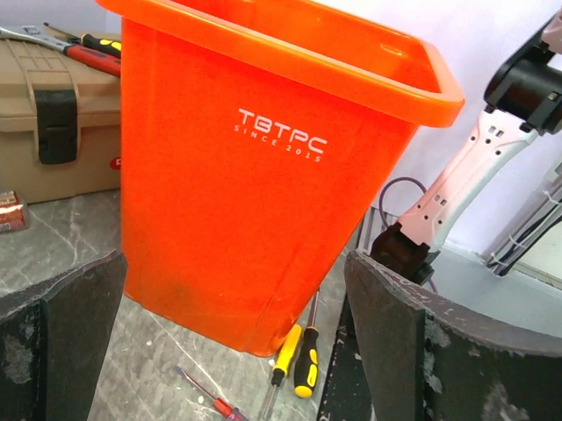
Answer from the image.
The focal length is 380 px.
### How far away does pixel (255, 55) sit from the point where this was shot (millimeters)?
263 mm.

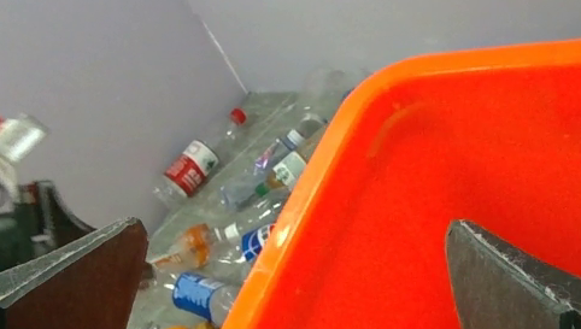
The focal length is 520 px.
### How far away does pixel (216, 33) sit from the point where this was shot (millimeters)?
1058 mm.

